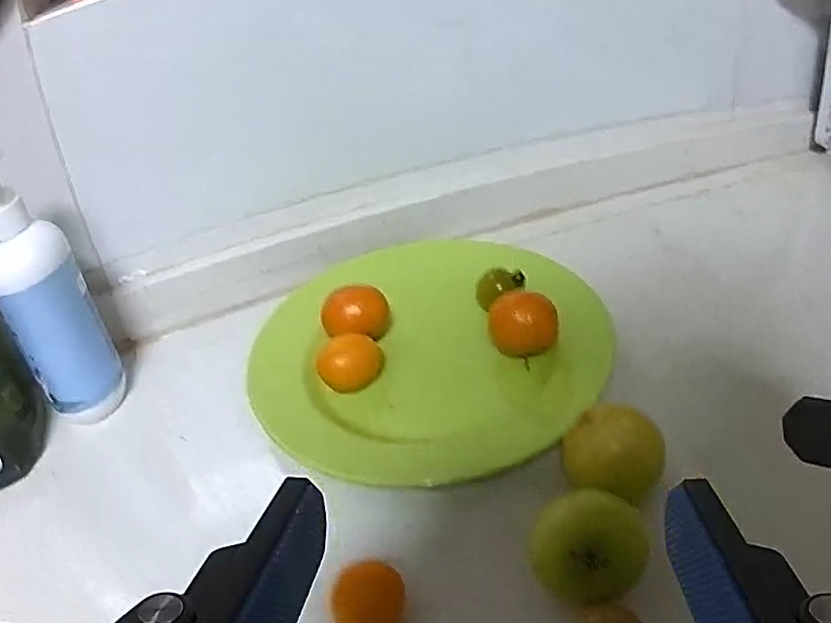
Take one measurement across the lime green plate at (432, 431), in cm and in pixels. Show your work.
Real size ≈ 22.1 cm
Opposite edges: (247, 398), (614, 330)
Apparent size = √((614 - 247)² + (398 - 330)²) = 373 px
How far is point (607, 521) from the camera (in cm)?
23.5
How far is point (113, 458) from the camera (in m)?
0.33
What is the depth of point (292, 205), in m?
0.44
